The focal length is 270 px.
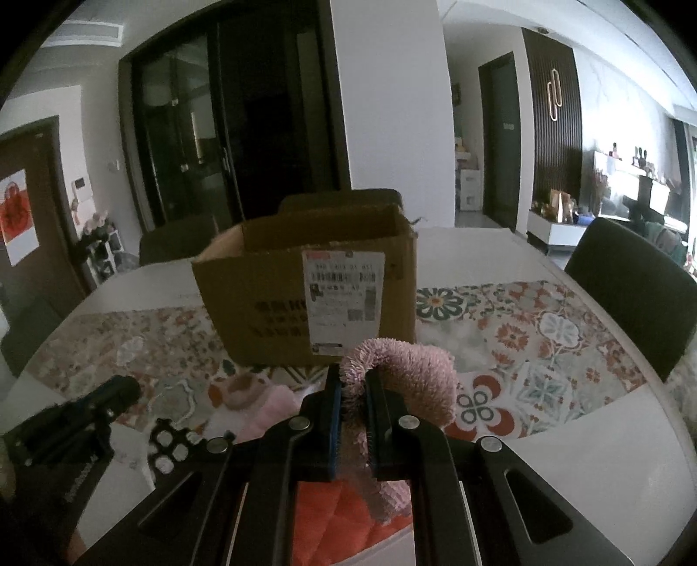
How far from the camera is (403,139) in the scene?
4.080ft

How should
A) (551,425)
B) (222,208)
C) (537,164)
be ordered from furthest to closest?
(537,164) → (222,208) → (551,425)

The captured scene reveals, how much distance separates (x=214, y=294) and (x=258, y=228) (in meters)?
0.146

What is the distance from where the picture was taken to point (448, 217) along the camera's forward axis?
1.485 metres

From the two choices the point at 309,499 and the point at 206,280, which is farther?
the point at 206,280

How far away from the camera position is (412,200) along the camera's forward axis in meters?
1.435

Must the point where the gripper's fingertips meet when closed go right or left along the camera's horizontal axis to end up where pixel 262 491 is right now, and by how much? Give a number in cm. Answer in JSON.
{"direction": "left", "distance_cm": 2.3}

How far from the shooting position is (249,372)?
1.056 feet

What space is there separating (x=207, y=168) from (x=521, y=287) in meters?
1.817

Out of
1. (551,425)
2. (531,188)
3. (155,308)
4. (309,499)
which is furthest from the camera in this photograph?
(531,188)

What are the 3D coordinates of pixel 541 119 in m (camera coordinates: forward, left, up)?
(1.579, -1.743, 1.671)

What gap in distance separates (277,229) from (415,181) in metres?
1.238

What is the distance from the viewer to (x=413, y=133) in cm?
122.3

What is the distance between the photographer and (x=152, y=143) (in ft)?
4.154

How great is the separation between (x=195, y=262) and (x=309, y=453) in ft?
0.815

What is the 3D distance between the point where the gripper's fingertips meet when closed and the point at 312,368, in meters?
0.202

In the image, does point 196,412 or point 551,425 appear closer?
point 551,425

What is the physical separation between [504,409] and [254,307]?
28.7 cm

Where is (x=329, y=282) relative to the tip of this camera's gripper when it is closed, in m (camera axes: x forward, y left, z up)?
(0.123, 0.023, 0.053)

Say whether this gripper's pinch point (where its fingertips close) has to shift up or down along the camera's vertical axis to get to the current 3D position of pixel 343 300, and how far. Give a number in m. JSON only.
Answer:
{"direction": "up", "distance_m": 0.036}

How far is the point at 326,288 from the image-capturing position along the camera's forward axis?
0.840 ft

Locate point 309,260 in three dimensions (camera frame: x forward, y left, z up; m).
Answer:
(0.240, 0.039, 0.036)

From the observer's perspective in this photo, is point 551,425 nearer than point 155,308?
Yes

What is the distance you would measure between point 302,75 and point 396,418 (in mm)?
1769

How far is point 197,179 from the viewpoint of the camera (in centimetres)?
145.6

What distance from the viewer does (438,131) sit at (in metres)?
1.205

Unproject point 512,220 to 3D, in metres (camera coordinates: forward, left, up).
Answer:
(2.631, -1.857, 0.926)
